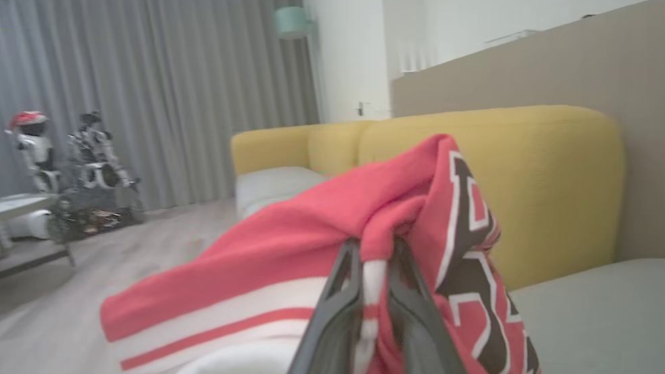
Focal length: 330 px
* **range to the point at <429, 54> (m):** 1.97
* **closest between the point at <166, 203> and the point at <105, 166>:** point at <105, 166>
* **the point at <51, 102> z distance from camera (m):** 3.28
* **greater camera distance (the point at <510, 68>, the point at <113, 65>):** point at <113, 65>
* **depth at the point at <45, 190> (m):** 2.99
